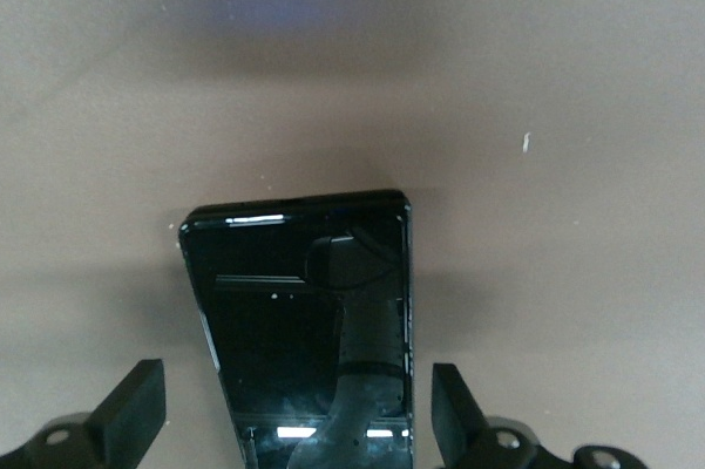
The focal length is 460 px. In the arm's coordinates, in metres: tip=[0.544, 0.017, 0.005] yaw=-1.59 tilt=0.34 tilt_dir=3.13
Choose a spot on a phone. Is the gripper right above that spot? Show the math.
Phone: at (302, 279)
Where the gripper would land: (302, 373)
Offset right in the picture: about 0.001 m
Offset up in the picture: about 0.042 m
Picture right, in the arm's axes = (cos(yaw), sin(yaw)) = (cos(-1.59), sin(-1.59)) = (-0.019, -1.000)
Picture up, in the arm's axes = (-sin(yaw), cos(yaw)) = (1.000, -0.019)
Move = offset right * picture right + offset up * picture up = 0.001 * (-0.019, -1.000) + 0.042 * (1.000, -0.019) = (0.042, -0.002) m
Goal = tip + move = (0.544, 0.017) + (0.042, -0.002) = (0.586, 0.015) m
Distance to move = sqrt(0.042^2 + (-0.002)^2) = 0.042 m
Lined up (within 0.02 m)? 0.042 >= 0.02, so no
